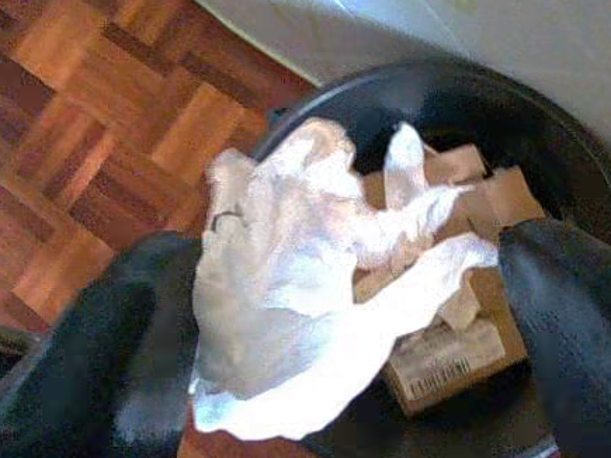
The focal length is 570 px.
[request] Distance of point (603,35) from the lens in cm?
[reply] 26.3 centimetres.
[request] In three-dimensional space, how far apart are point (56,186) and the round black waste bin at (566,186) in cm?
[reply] 65.3 centimetres.
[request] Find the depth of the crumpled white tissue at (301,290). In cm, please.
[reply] 9.9 centimetres.
